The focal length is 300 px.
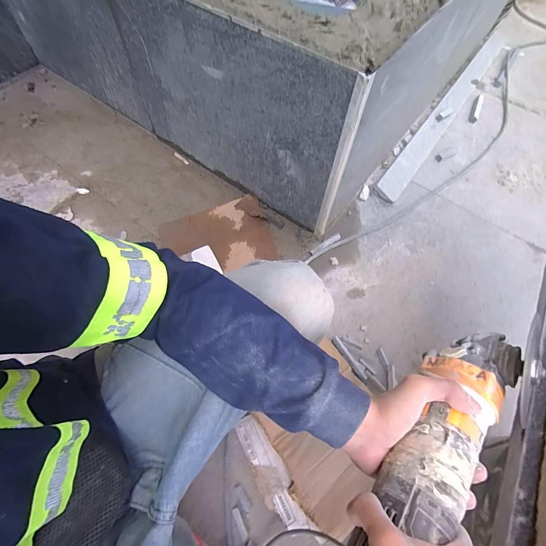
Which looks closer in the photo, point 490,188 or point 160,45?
point 160,45

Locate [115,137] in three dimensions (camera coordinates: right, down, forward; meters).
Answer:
(-0.491, -0.422, 0.929)

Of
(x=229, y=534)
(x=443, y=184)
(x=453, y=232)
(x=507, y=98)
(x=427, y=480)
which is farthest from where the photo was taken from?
(x=507, y=98)

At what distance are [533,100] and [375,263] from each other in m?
1.007

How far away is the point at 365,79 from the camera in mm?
427

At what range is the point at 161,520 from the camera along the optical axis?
0.877ft

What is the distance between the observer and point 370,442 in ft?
0.840

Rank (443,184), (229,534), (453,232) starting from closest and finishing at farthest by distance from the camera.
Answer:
(229,534) < (453,232) < (443,184)

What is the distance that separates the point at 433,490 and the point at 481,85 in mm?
1425

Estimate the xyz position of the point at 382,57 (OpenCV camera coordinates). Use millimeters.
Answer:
(173, -341, 472)

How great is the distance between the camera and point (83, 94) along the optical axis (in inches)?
33.86

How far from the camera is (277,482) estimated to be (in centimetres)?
52.2

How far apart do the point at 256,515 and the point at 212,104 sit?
80.5 centimetres

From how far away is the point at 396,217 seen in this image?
0.825 metres

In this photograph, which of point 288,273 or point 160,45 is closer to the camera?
point 288,273

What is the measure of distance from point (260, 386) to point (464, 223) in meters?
0.804

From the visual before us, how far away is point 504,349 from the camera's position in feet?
0.980

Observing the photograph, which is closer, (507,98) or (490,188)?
(490,188)

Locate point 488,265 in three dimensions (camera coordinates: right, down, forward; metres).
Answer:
(0.562, -0.019, 0.778)

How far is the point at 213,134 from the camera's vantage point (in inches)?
28.38

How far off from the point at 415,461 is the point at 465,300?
0.623 m

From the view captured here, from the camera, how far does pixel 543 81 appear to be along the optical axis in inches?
47.45

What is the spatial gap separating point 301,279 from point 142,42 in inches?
26.78
